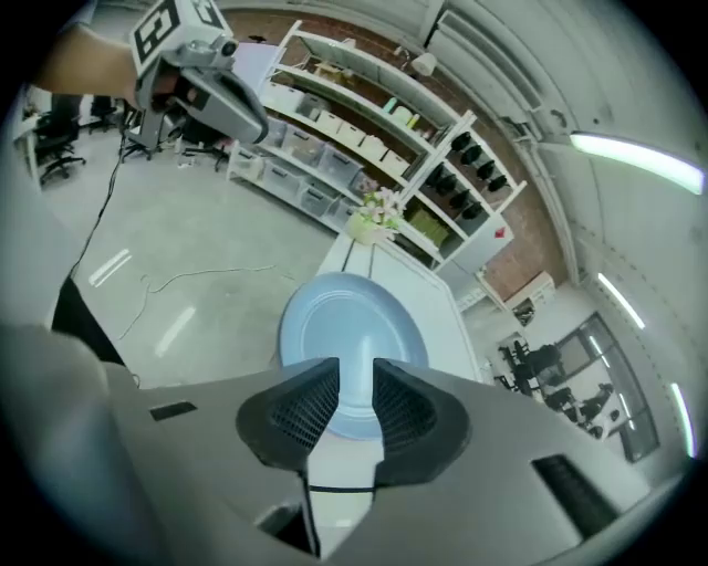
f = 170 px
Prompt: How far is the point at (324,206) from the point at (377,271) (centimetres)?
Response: Around 156.7 cm.

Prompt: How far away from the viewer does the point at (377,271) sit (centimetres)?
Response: Around 49.3 cm.

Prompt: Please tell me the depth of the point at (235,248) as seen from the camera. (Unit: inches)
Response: Around 50.5 in.

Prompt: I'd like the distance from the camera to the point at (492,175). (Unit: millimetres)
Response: Around 1514 mm.

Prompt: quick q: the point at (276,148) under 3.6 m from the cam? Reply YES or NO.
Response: YES.

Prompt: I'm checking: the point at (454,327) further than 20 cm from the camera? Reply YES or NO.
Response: YES.

